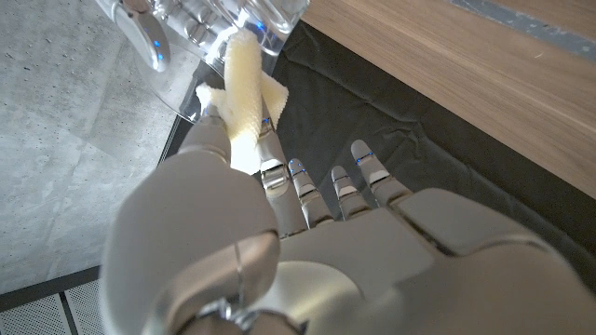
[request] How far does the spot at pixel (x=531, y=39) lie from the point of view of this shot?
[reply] Looks like 198 mm.
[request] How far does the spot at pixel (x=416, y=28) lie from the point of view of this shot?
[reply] Looks like 295 mm.
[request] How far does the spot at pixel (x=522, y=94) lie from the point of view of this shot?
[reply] Looks like 262 mm.
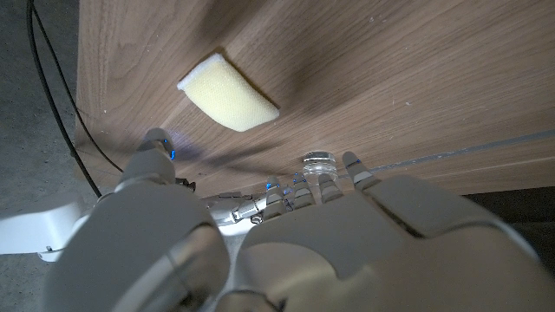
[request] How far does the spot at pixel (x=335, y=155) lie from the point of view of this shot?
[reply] Looks like 366 mm.
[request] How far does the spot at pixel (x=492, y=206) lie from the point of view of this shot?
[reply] Looks like 442 mm.
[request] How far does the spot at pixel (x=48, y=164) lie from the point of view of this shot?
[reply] Looks like 669 mm.
